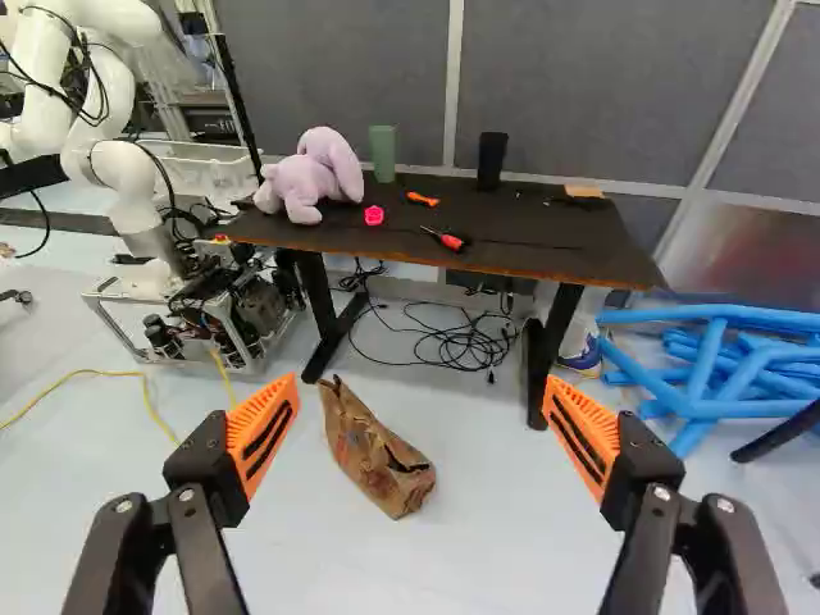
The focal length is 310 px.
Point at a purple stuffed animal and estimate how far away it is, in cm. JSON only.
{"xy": [309, 180], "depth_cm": 78.3}
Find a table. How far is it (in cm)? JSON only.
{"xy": [538, 244], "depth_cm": 75.4}
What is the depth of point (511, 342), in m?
1.38
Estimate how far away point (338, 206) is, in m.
0.90
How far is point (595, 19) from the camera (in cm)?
82.3
